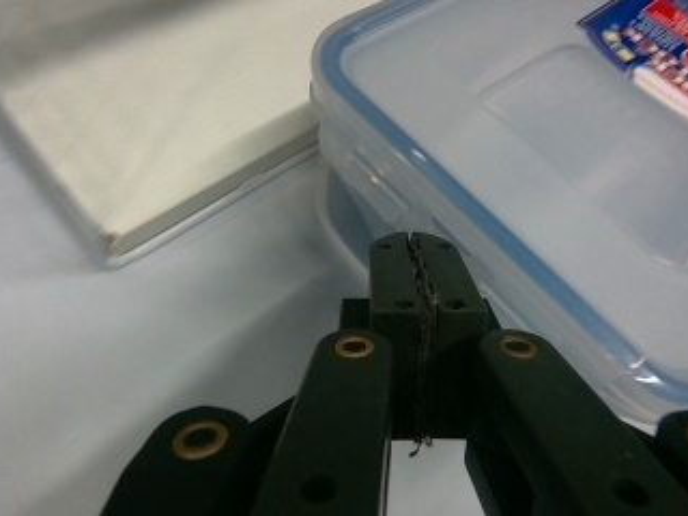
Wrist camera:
* **proximity winner the white base board near column 147, row 119 vs the spot at column 420, row 295:** The spot at column 420, row 295.
* **depth reading for the spot at column 433, row 321:** 79 millimeters.
* **measured depth of the spot at column 162, row 400:** 136 millimeters.
* **distance camera to the spot at column 624, row 435:** 54 millimeters.
* **depth reading for the spot at column 411, row 185:** 142 millimeters.
